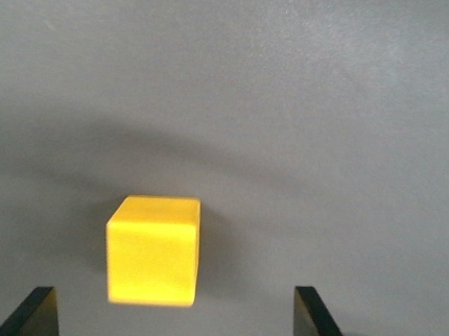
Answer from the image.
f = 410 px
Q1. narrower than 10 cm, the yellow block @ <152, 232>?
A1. yes

